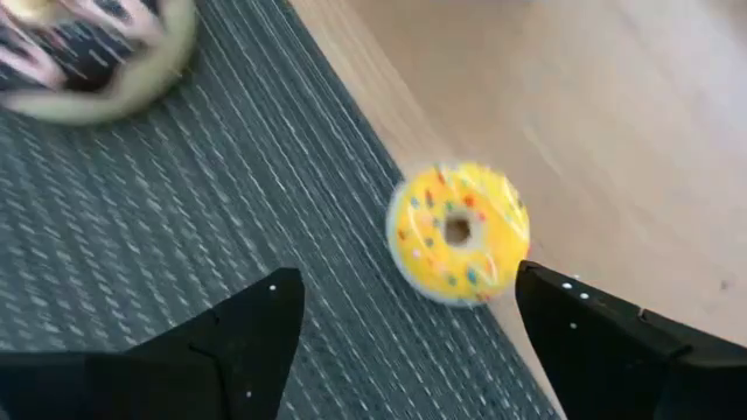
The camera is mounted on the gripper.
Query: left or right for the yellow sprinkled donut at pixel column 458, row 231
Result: right
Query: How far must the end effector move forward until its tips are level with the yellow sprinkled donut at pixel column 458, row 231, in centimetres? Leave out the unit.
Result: 1.8
